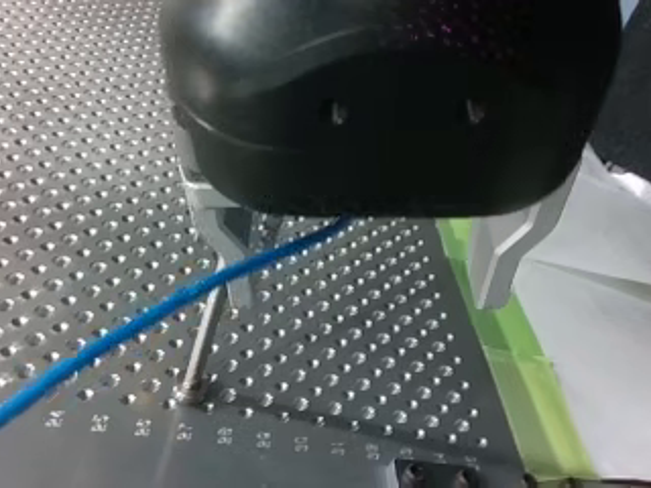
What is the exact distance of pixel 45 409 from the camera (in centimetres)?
28.8

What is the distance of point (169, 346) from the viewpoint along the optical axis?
338 millimetres

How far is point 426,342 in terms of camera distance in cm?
40.8

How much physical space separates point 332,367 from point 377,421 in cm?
4.2

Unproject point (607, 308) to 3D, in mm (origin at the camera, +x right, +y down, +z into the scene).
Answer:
(235, 54, 518)

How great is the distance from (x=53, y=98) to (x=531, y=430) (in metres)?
0.42

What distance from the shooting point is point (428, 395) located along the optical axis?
1.226 ft

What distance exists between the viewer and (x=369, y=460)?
1.060ft

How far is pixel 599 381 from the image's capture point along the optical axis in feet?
1.43

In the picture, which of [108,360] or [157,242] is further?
[157,242]

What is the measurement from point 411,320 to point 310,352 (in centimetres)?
8.8

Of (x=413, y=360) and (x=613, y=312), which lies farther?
(x=613, y=312)

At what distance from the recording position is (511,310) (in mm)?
466

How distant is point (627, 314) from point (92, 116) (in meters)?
0.46

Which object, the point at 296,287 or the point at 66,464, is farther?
the point at 296,287

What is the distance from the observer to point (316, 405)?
1.113 feet

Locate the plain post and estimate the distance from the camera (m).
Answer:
[206, 340], 0.293 m

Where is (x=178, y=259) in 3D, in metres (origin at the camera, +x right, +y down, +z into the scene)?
(-0.094, 0.010, 0.392)
